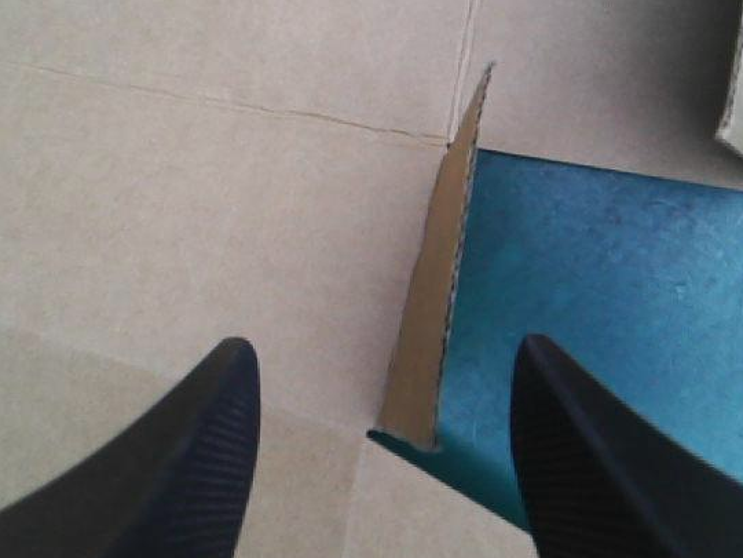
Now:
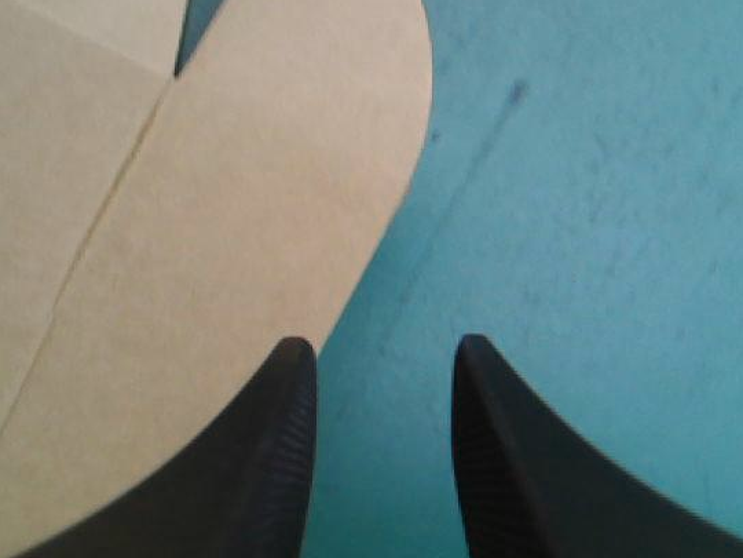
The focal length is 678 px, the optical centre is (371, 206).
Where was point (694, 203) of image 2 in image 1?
out of view
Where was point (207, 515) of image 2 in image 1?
on the gripper
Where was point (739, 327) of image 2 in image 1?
out of view
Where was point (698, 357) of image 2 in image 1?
out of view
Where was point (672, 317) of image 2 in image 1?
out of view
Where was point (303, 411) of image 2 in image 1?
on the gripper
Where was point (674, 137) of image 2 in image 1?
out of view
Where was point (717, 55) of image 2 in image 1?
out of view
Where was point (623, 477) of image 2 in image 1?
on the gripper
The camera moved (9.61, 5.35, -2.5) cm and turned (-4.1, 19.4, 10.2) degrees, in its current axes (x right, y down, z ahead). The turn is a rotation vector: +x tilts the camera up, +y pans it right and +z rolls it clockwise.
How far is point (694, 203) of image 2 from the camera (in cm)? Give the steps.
In image 1: out of view, so can't triangulate
Depth ≈ 28.5 cm
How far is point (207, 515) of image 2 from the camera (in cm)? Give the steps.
In image 1: it moves with the camera, so can't triangulate
Depth ≈ 6.8 cm
